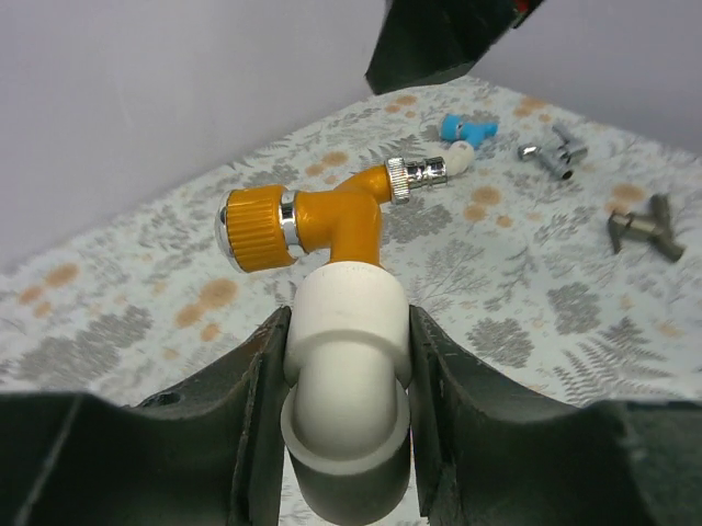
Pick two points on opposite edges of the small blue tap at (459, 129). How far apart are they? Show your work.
Real span ≈ 8.1 cm
Edge pixels: (441, 126), (492, 136)
Span in pixels = √((492 - 441)² + (136 - 126)²) = 52 px
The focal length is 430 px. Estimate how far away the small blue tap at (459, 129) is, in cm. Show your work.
Distance = focal length × real span / span in pixels = 430 × 8.1 / 52 = 67.0 cm
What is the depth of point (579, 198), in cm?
55.9
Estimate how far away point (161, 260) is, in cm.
54.7
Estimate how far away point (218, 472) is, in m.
0.068
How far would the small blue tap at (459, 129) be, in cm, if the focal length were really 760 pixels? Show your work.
Distance = focal length × real span / span in pixels = 760 × 8.1 / 52 = 118.4 cm
